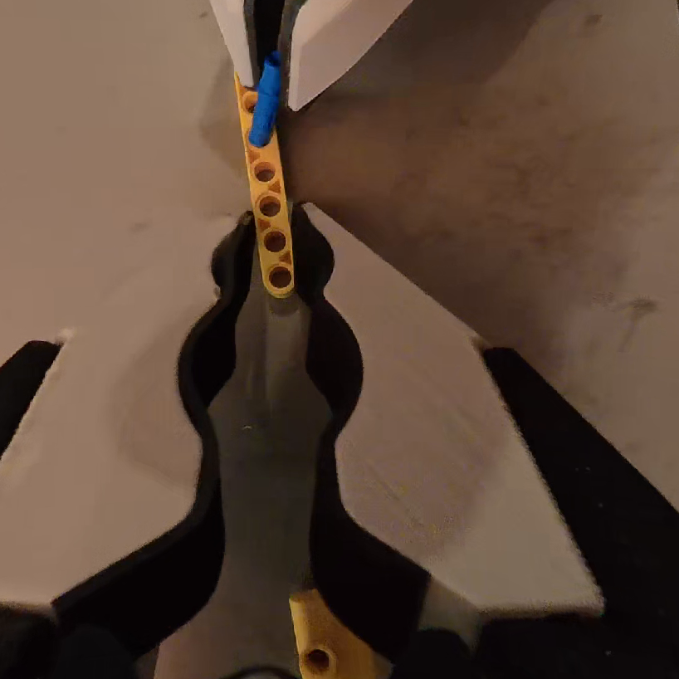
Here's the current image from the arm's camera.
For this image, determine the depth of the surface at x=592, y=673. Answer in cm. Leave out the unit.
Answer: 6.4
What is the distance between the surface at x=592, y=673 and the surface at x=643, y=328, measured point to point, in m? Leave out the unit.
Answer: 0.106
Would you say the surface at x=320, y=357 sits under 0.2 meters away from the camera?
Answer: yes
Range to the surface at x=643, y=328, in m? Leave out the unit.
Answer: 0.155
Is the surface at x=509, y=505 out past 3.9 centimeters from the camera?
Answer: yes
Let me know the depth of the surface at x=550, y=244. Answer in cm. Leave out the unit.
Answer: 15.5
